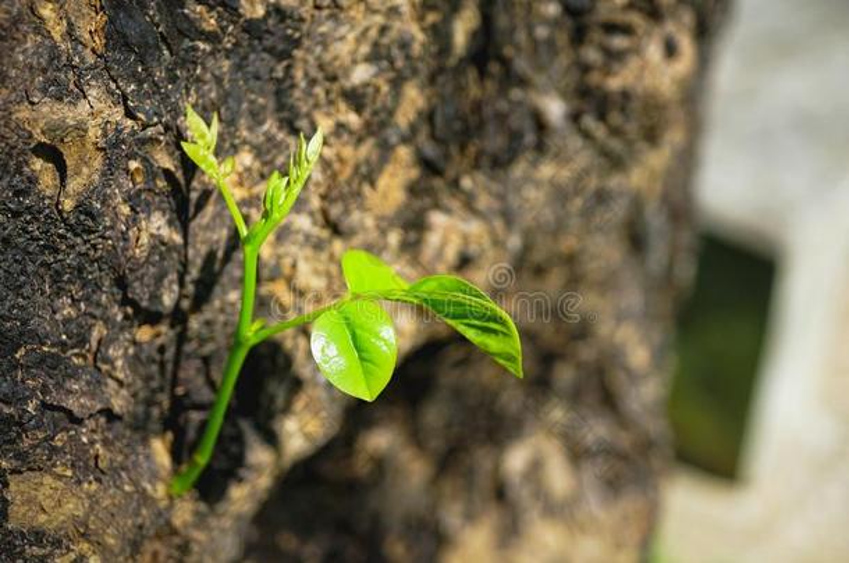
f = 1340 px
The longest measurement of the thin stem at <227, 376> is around 5.7 cm.
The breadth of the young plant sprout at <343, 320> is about 8.1 cm.
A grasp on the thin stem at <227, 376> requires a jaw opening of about 0.3 cm.
